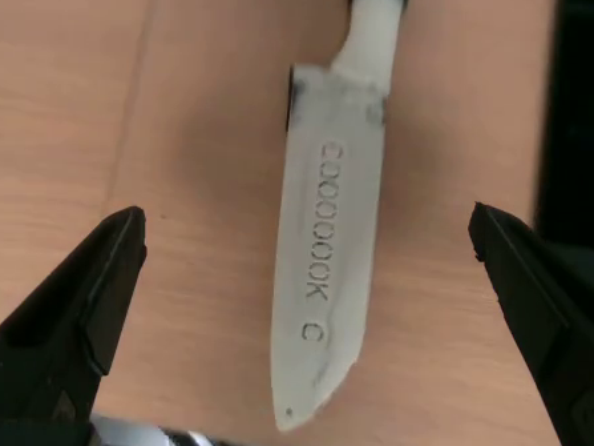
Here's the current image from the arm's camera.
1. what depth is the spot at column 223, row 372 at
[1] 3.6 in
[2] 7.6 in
2
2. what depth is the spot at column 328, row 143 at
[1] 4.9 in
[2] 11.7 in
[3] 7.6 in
3
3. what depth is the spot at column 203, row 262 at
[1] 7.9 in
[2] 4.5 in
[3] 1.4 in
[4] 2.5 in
1
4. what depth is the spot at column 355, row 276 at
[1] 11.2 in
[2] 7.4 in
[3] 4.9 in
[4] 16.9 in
2
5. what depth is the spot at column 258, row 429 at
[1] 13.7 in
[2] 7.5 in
2
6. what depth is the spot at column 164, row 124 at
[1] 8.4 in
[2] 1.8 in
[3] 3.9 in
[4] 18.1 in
1
